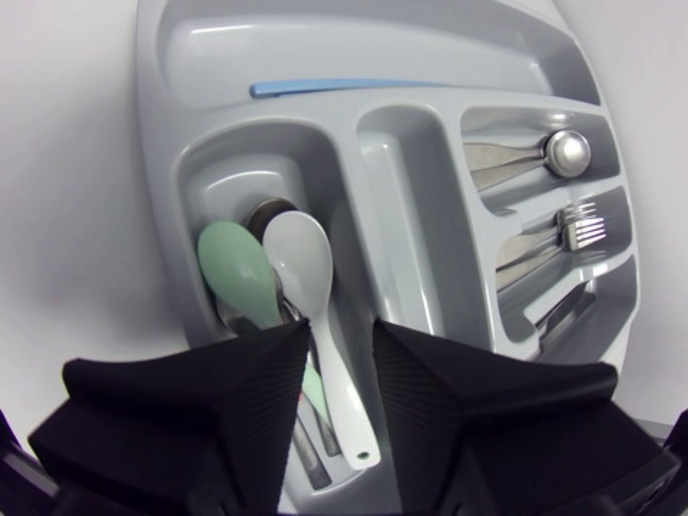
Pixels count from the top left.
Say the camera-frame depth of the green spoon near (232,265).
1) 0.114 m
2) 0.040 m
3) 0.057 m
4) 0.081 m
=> 1) 0.114 m
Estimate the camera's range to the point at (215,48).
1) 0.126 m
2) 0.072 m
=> 1) 0.126 m
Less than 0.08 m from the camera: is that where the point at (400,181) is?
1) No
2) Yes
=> 1) No
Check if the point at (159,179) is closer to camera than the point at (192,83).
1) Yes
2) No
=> 1) Yes
